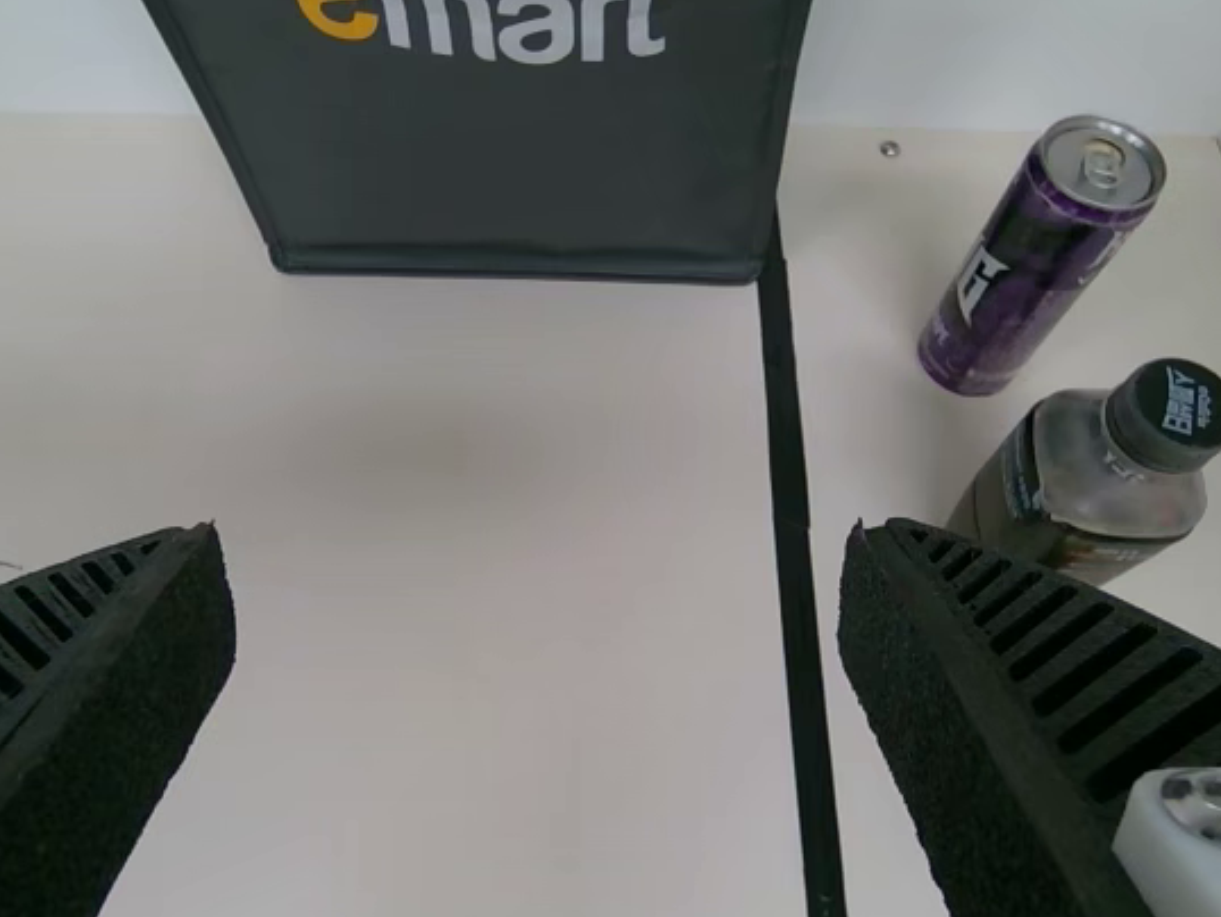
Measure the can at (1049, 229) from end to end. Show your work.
Actual span ~ 15.4 cm
Endpoints: (930, 373), (1132, 130)
Apparent span = sqrt((1132 - 930)**2 + (373 - 130)**2) = 316 px
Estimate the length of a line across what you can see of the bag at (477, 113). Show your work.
Actual span ~ 27.8 cm
Endpoints: (205, 113), (786, 113)
Apparent span = 786 - 205 = 581 px
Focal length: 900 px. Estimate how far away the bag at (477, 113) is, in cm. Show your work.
Depth = focal length * actual span / apparent span = 900 * 27.8 / 581 = 43.1 cm
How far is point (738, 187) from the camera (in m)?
0.464
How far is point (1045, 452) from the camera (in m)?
0.357
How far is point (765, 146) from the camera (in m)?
0.442
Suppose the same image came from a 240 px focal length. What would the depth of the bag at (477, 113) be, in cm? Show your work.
Depth = focal length * actual span / apparent span = 240 * 27.8 / 581 = 11.5 cm
